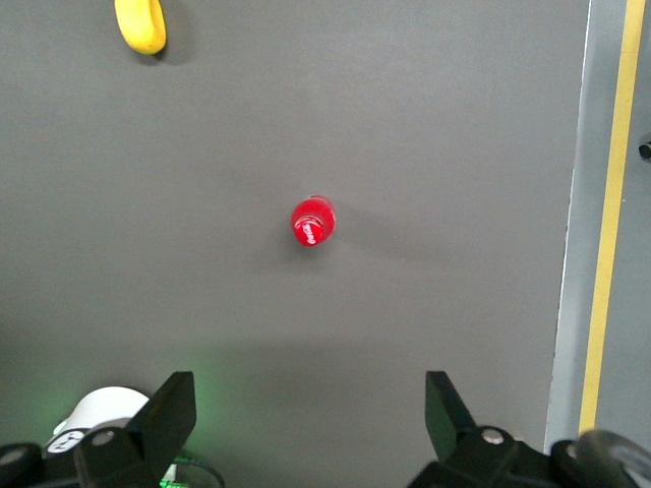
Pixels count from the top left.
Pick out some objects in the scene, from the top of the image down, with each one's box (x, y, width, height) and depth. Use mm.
yellow plastic object: [115, 0, 51, 55], 465 mm
red bottle: [291, 195, 45, 52], 414 mm

